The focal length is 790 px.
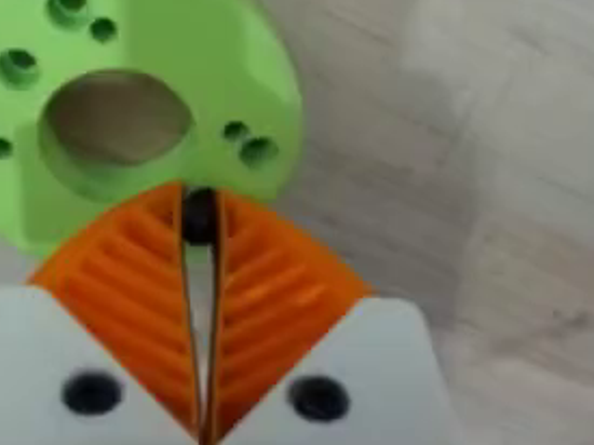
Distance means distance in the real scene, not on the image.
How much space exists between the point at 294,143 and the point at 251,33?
0.099 ft

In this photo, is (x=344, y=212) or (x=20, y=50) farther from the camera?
(x=344, y=212)

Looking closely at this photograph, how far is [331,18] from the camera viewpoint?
19.4 cm

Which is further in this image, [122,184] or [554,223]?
[554,223]

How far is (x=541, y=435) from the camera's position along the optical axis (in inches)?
11.93

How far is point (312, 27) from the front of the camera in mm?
195

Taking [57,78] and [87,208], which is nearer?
[57,78]

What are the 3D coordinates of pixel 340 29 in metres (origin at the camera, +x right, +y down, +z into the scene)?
(0.010, -0.048, 0.196)

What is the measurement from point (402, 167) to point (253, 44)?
0.067 meters

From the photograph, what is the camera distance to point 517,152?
22.7 centimetres

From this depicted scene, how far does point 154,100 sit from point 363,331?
82mm

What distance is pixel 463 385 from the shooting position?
0.924ft

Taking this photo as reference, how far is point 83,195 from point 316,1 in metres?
0.074

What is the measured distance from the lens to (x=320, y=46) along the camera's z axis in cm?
19.8

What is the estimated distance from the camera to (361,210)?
0.757ft

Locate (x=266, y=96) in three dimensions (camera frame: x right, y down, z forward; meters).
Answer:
(-0.007, -0.029, 0.182)

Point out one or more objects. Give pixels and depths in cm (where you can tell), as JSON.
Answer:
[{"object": "small dark screw", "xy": [199, 212]}, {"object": "green round disc", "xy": [109, 96], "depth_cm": 19.5}]

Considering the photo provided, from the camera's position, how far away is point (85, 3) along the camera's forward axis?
16.9cm
